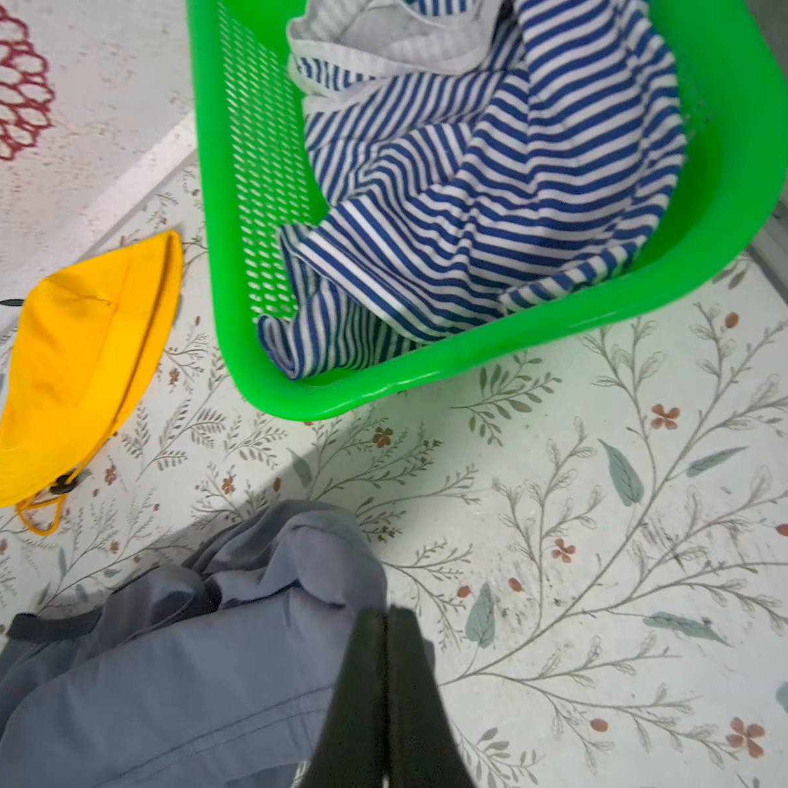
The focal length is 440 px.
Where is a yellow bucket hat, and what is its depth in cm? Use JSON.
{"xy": [100, 310], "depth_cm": 42.7}
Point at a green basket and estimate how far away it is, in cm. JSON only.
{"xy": [262, 192], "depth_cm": 29.8}
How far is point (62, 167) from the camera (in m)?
0.449
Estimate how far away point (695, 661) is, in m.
0.216
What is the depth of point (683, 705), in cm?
21.5
